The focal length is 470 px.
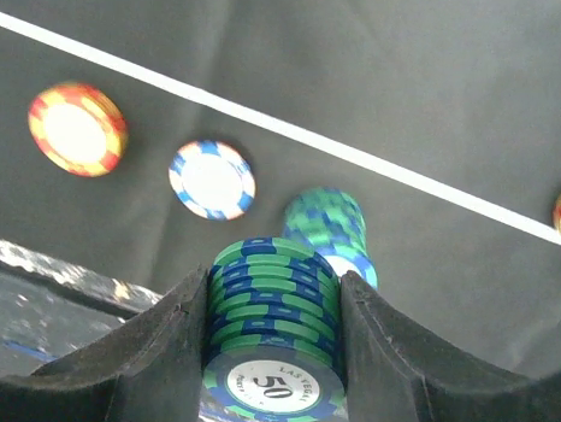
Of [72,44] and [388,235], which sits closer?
[72,44]

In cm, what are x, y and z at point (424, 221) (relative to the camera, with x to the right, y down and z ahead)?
(7.3, 0.5, 24.0)

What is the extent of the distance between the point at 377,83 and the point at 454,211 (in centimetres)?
7.7

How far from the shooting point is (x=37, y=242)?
10.80 inches

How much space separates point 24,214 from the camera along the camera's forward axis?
26.4 cm

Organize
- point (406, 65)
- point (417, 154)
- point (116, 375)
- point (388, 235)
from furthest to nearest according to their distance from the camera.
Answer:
point (388, 235) → point (417, 154) → point (406, 65) → point (116, 375)

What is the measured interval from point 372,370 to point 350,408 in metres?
0.03

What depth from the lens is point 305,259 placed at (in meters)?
0.13

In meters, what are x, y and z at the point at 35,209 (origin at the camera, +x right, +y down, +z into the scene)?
(-0.137, -0.001, 0.261)

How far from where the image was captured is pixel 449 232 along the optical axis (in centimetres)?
24.2

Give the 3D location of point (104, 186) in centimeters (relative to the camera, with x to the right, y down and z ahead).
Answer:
(-9.3, -1.3, 24.9)

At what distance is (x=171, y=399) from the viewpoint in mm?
91

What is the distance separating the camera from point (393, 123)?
0.21 metres

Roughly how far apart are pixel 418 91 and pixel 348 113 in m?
0.03

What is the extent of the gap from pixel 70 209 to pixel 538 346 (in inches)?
11.14

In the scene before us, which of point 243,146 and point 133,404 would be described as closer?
point 133,404

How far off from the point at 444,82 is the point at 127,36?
0.456 ft

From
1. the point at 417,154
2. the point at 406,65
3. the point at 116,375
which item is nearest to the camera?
the point at 116,375

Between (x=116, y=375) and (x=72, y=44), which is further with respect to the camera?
(x=72, y=44)

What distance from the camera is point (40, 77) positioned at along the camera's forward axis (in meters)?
0.22

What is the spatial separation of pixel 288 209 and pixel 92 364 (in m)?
0.17

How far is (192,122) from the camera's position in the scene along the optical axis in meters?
0.22

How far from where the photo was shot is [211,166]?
22.5 cm
